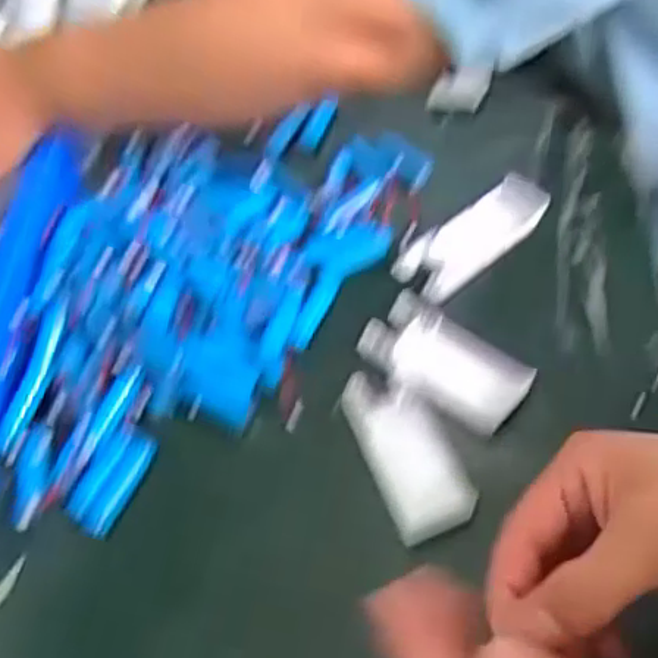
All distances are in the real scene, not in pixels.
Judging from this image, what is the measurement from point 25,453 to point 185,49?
252 mm

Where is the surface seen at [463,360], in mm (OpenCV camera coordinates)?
(82, 19, 516)

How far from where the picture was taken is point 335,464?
20.29 inches

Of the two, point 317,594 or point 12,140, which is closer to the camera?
point 317,594

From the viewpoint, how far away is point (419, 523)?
0.456 m

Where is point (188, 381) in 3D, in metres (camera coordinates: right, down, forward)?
(-0.081, 0.032, 0.529)

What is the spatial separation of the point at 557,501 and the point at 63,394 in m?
0.328

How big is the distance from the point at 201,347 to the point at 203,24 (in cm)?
18.6

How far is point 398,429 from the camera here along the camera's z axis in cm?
49.7

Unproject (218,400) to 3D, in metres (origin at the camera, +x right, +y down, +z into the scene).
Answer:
(-0.064, 0.043, 0.528)

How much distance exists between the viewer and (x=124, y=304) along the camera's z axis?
1.784ft

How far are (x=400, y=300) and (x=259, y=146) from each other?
0.624ft

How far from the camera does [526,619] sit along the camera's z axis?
29.4cm

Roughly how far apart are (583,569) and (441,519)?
171 mm

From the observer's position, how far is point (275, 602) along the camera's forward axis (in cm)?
51.2

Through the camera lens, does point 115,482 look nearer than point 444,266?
Yes

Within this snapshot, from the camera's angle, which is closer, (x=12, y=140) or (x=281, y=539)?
(x=281, y=539)

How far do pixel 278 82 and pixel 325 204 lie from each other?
10.3 centimetres

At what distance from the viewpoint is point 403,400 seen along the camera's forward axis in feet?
1.684

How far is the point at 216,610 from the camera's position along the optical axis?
512 mm

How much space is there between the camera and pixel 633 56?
567 millimetres
